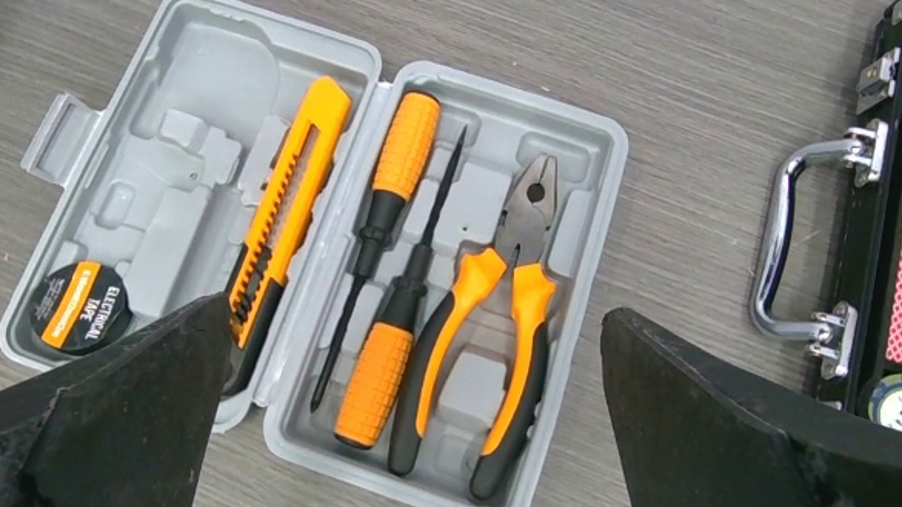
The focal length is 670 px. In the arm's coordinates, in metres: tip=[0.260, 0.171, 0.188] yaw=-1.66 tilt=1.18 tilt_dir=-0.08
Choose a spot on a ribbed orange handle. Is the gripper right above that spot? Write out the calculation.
Ribbed orange handle: pixel (410, 139)
Going straight down, the gripper lands at: (420, 382)
Error right in the image ≈ -0.006 m
Error up in the image ≈ 0.115 m
Image right, in the arm's axes = (cos(yaw), sin(yaw)) = (cos(-1.66), sin(-1.66)) = (-0.089, -0.996)
Image up, in the arm's axes = (-sin(yaw), cos(yaw)) = (0.996, -0.089)
Move = error right × image right + error up × image up = -0.006 × (-0.089, -0.996) + 0.115 × (0.996, -0.089) = (0.115, -0.004) m
Target = tip + move = (0.260, 0.171) + (0.115, -0.004) = (0.375, 0.167) m
Length of the move = √(0.115² + (-0.004)²) = 0.115 m
Lined up (within 0.02 m)? 0.115 ≥ 0.02, so no
